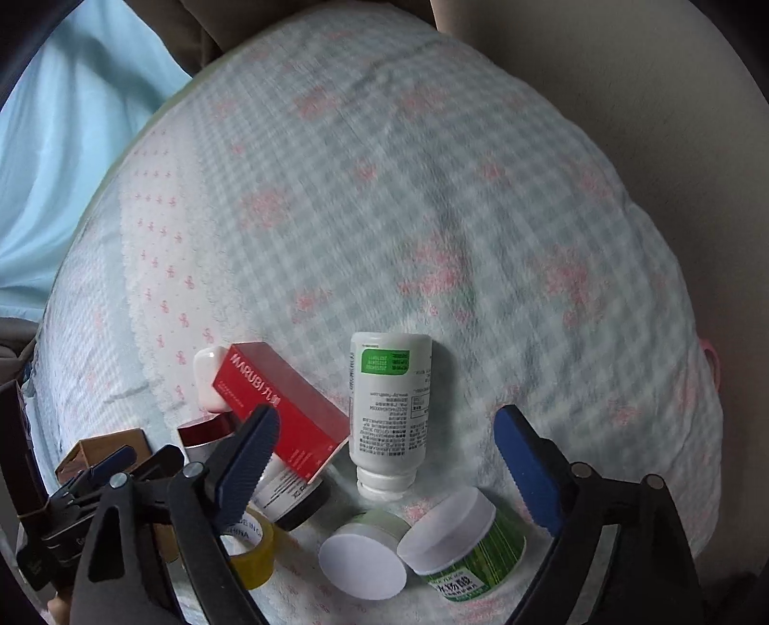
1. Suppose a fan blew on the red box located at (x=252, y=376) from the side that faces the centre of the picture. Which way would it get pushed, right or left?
left
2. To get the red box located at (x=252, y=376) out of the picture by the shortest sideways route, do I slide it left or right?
left
